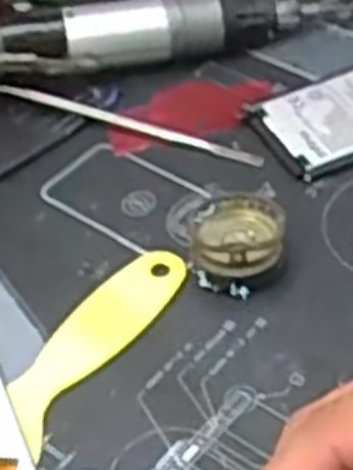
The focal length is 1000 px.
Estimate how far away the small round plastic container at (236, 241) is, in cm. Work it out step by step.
Edge pixels: (237, 193), (238, 299)
Physical size ≈ 4.4 cm
Size in pixels = √((238 - 237)² + (299 - 193)²) = 106 px
Distance from the camera = focal length · physical size / size in pixels = 1000 · 4.4 / 106 = 41.5 cm
